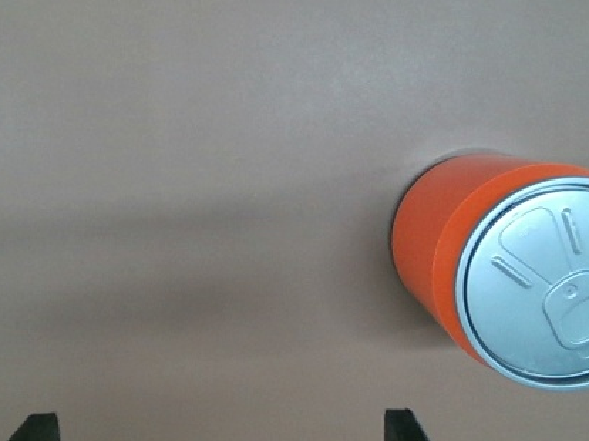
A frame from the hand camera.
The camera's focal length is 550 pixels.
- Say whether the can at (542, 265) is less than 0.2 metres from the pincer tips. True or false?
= false
